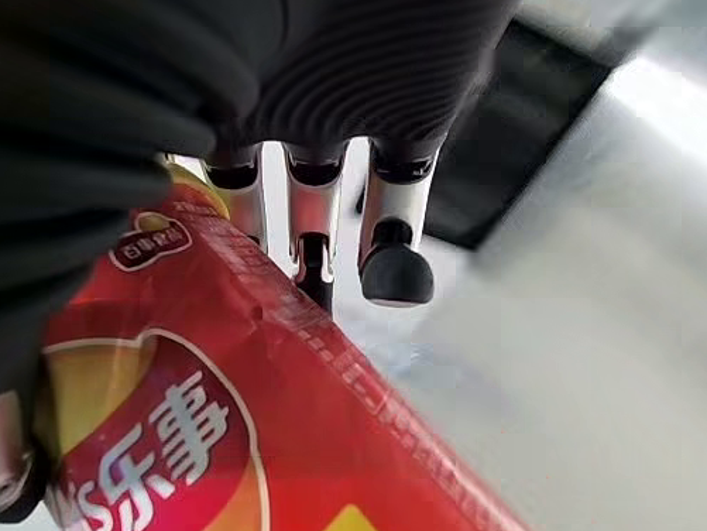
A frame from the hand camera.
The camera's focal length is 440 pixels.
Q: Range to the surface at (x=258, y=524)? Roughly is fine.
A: The surface at (x=258, y=524) sits about 6 centimetres away.
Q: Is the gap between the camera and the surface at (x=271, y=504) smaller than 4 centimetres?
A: No.
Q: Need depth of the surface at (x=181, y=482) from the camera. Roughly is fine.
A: I'd say 7 centimetres.
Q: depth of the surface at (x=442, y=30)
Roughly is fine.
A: I'd say 7 centimetres.
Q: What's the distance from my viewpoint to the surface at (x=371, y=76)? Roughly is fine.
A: About 8 centimetres.
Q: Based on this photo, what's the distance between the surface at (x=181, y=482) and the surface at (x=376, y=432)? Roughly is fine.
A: Just about 3 centimetres.
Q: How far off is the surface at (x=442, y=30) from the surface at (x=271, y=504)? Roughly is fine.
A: Looks like 7 centimetres.
